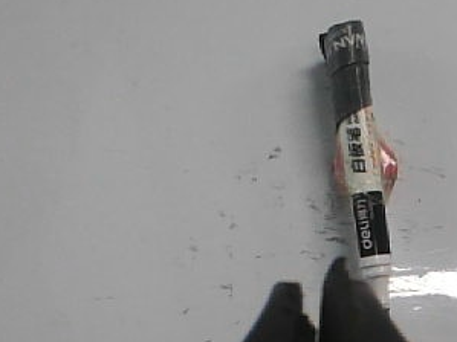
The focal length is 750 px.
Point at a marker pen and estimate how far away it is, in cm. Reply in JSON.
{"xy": [366, 164], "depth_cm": 32.6}
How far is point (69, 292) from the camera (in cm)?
34.1
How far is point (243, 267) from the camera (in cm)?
34.4
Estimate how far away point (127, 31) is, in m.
0.365
